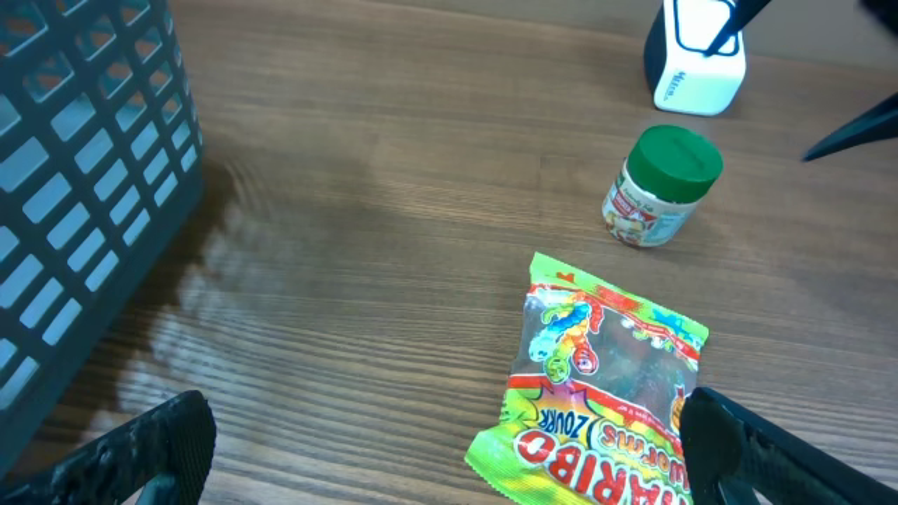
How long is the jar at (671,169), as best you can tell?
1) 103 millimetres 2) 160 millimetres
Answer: 1
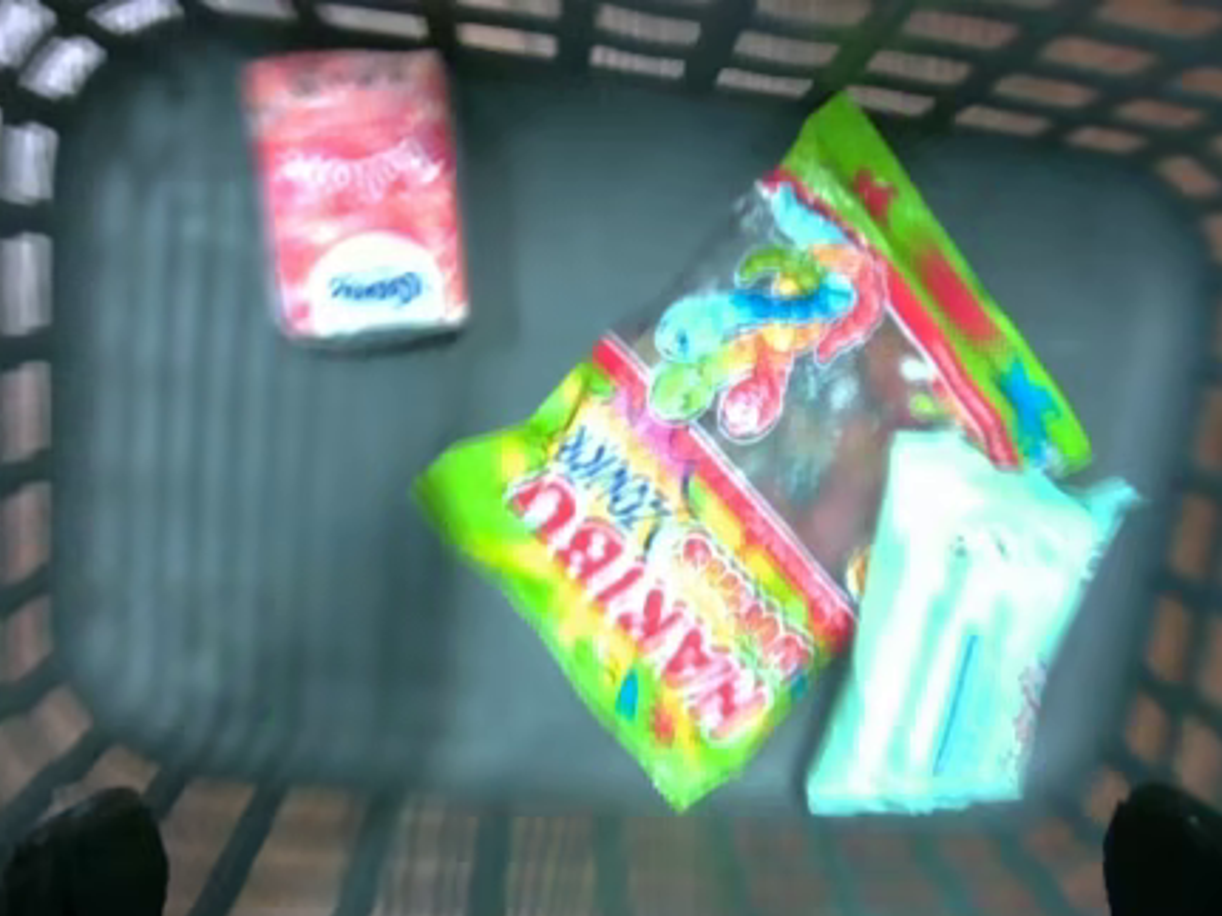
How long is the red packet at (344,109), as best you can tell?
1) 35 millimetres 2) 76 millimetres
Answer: 2
